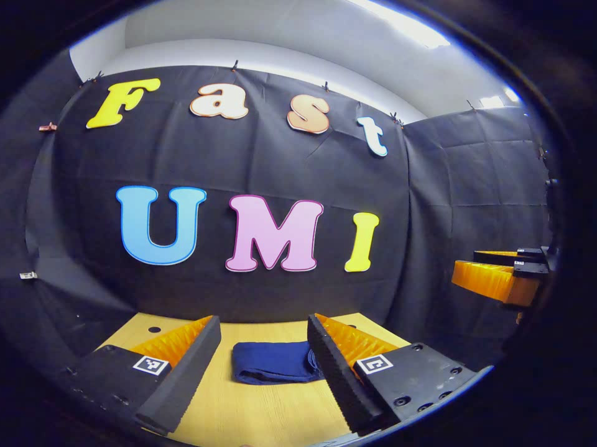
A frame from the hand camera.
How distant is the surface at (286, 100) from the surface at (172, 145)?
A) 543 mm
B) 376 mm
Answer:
A
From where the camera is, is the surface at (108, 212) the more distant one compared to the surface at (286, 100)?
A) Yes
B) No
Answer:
B
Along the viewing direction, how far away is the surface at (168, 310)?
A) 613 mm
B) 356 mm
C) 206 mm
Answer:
A
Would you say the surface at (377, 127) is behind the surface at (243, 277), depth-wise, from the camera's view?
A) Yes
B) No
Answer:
A
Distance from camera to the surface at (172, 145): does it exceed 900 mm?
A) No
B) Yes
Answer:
A
